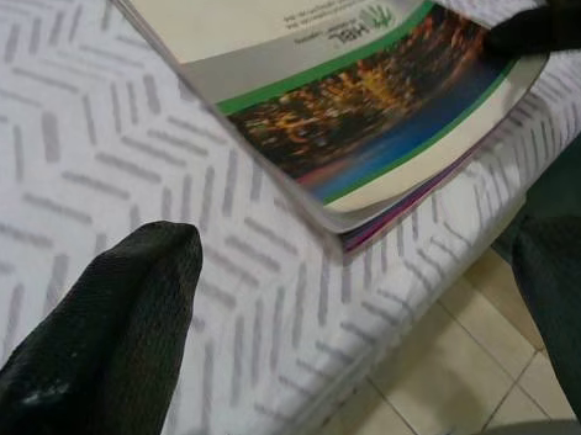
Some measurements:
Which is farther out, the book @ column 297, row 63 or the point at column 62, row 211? the book @ column 297, row 63
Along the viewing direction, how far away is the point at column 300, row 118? around 0.262 m
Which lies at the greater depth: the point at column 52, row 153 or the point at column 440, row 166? the point at column 440, row 166
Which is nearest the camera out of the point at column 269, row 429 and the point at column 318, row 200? the point at column 269, row 429
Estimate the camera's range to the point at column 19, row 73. around 0.237 m
